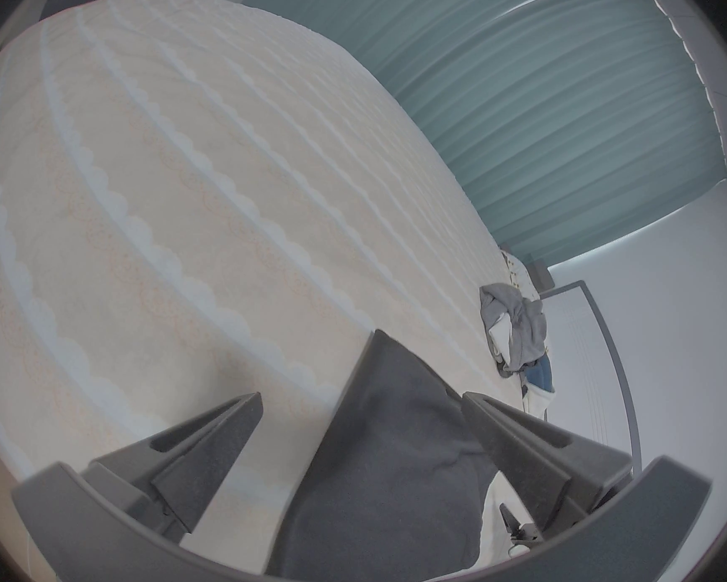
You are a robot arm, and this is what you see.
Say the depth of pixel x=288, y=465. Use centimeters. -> Maybe 11.1 centimeters.
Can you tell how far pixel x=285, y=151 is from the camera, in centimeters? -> Estimated at 20.6 centimeters.
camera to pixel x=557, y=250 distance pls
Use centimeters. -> Its depth is about 135.7 centimeters.
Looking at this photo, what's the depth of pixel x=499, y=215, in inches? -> Maybe 54.6 inches.
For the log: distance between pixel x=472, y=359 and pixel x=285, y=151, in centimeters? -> I get 41.8 centimeters.
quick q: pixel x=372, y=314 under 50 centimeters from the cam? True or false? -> true
